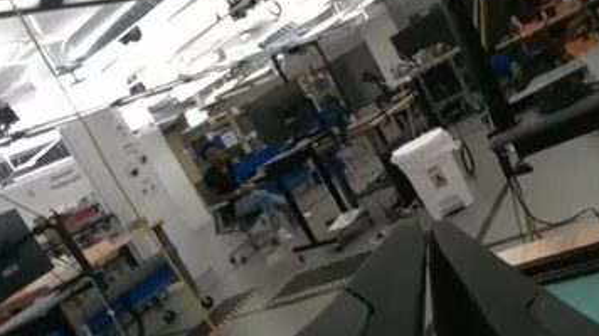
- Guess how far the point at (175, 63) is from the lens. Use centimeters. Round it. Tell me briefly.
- From where the picture was taken, the point at (175, 63) is about 569 cm away.
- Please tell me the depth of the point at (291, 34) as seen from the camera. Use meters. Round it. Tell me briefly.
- The distance between the lens and the point at (291, 34) is 5.60 m.
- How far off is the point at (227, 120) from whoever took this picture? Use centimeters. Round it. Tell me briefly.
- From the viewpoint of this photo, the point at (227, 120) is 556 cm away.
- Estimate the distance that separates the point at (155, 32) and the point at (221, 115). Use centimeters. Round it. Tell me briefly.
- The distance separating the point at (155, 32) and the point at (221, 115) is roughly 105 cm.
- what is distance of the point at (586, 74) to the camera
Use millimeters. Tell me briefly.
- The point at (586, 74) sits 1113 mm from the camera.
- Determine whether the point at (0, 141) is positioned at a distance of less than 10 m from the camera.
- yes
